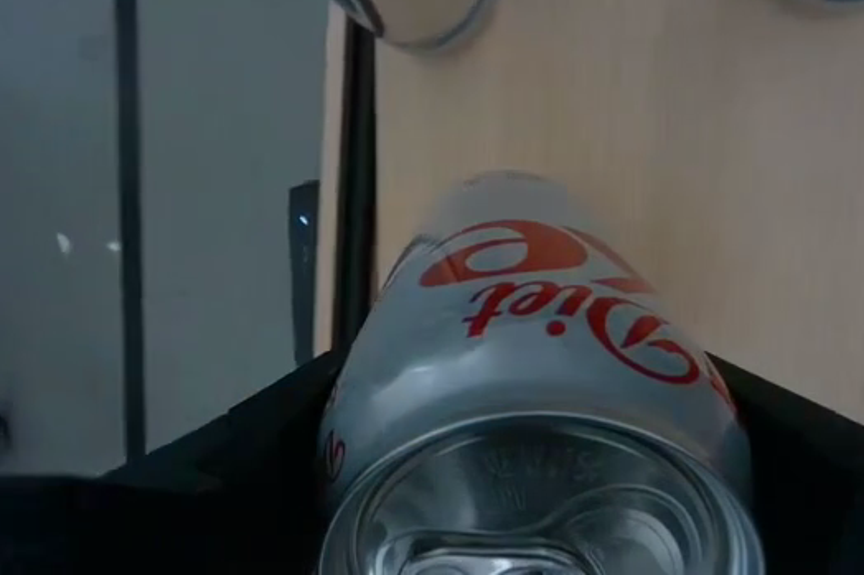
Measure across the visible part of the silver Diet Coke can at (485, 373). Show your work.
True size: about 5.0 cm
Opposite edges: (342, 373), (716, 373)
Size in the image = 716 - 342 = 374 px
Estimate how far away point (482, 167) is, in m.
0.194
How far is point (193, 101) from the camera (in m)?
1.285
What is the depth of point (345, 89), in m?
0.344
